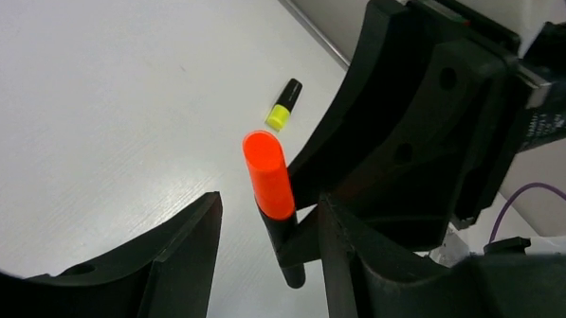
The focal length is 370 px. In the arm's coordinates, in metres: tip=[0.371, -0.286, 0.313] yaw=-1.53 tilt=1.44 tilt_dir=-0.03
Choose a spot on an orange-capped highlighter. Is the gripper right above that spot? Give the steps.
Orange-capped highlighter: at (268, 175)
Going straight down, the gripper lands at: (142, 309)
Error right in the picture ≈ -0.002 m
Error up in the picture ≈ 0.008 m
Picture right, in the arm's axes = (cos(yaw), sin(yaw)) = (cos(-1.53), sin(-1.53)) = (0.041, -0.999)
Picture up, in the arm's axes = (-sin(yaw), cos(yaw)) = (0.999, 0.041)
Move = error right × picture right + error up × picture up = -0.002 × (0.041, -0.999) + 0.008 × (0.999, 0.041) = (0.008, 0.002) m
New position = tip + move = (0.371, -0.286) + (0.008, 0.002) = (0.379, -0.284) m
Length of the move = √(0.008² + 0.002²) = 0.008 m
Lined up (within 0.02 m)? 0.008 < 0.02, so yes
